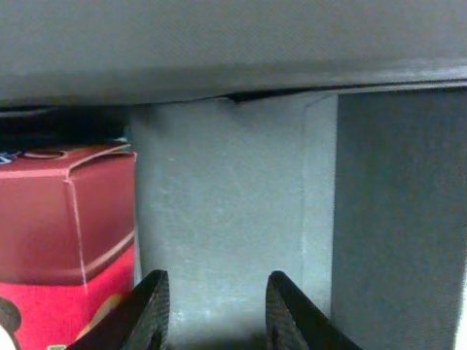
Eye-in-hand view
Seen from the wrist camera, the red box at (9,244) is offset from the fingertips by 4 cm to the left.
